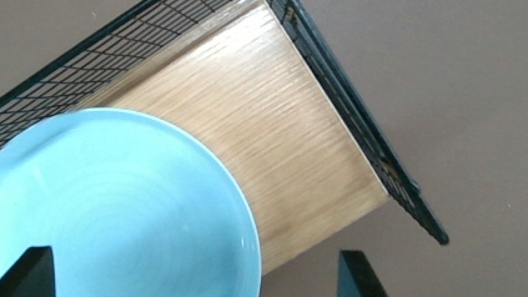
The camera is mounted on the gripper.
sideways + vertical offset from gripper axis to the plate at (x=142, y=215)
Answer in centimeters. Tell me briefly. You'd move 4.2 cm left and 3.2 cm down.
